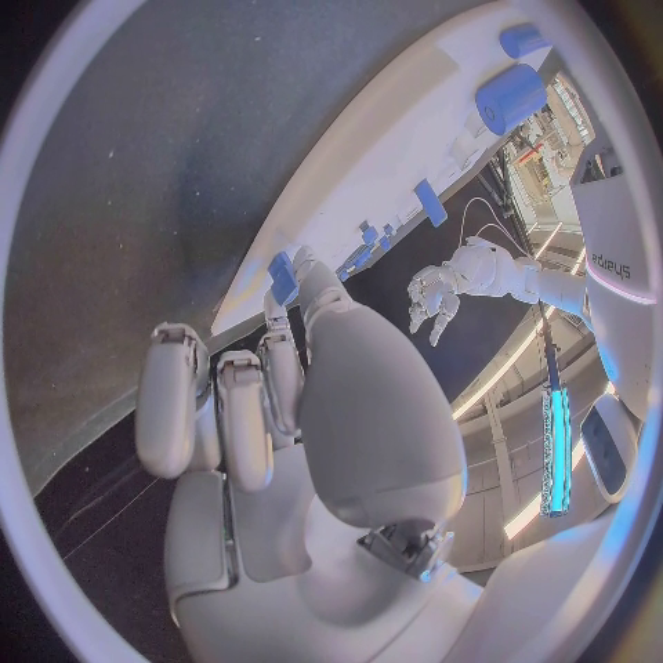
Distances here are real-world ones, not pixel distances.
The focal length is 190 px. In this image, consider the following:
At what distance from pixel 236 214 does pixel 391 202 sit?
0.410 ft

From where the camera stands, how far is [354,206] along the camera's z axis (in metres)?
0.100

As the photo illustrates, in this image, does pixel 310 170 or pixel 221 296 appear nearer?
pixel 310 170

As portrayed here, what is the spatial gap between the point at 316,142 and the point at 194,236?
0.060 meters

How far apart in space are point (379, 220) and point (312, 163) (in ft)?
0.378

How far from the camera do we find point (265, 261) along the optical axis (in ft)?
0.378

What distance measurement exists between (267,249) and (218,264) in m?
0.029

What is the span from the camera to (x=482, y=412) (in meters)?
2.224

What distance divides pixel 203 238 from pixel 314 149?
5.6 centimetres

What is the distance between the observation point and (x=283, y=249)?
116mm

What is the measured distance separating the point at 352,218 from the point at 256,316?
0.588 ft

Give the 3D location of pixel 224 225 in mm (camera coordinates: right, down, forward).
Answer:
(-44, -37, 70)

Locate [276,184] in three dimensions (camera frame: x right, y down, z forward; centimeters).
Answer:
(-2.2, -5.2, 7.2)

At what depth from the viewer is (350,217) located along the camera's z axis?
111 millimetres

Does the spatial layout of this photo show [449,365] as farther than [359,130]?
Yes

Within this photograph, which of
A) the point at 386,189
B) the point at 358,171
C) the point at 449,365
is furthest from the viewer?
the point at 449,365

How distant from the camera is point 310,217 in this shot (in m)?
0.080

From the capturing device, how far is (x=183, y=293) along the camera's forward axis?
0.083 metres

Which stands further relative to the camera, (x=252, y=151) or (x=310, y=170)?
(x=310, y=170)

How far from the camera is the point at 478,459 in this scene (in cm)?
190.5

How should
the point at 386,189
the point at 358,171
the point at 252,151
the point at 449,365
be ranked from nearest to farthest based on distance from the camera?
the point at 252,151 → the point at 358,171 → the point at 386,189 → the point at 449,365

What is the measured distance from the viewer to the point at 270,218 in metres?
0.086

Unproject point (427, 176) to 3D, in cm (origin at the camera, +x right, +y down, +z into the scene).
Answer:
(9.3, -11.3, 13.3)
